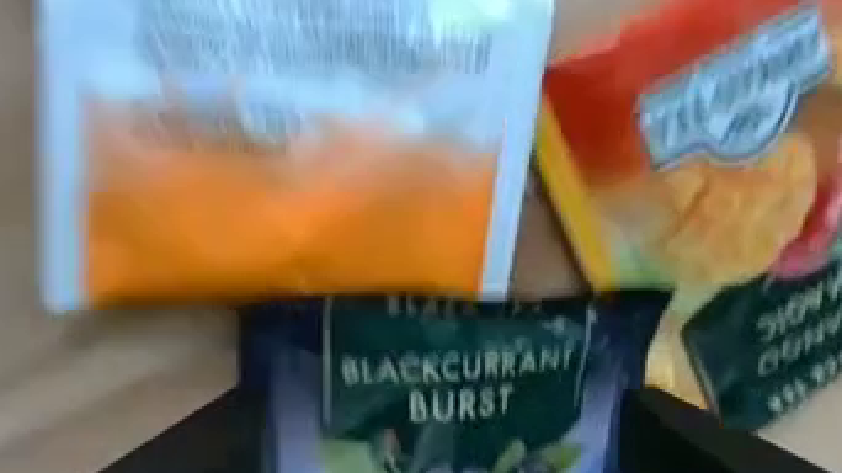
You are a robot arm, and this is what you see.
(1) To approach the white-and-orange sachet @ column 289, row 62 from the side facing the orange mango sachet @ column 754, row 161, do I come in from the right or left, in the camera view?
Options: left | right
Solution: right
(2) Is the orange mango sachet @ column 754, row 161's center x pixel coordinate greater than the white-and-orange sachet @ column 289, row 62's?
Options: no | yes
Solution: yes
